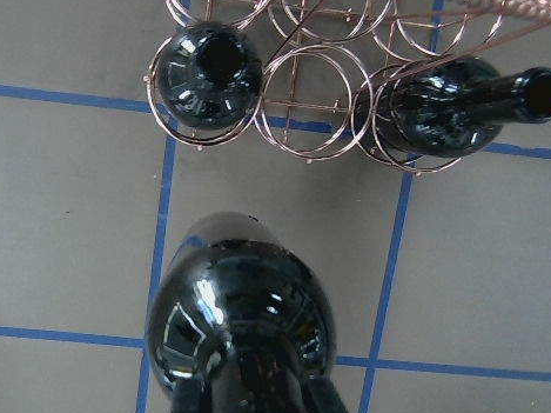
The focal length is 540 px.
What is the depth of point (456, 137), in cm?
36.5
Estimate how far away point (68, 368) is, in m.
0.563
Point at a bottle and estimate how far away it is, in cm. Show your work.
Pixel: (447, 111)
Opposite edges: (455, 60), (486, 145)
Apparent span = sqrt((486 - 455)^2 + (145 - 60)^2) = 90 px
Real span: about 6.1 cm
Depth = focal length * real span / apparent span = 540 * 6.1 / 90 = 36.6 cm
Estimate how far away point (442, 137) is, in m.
0.370
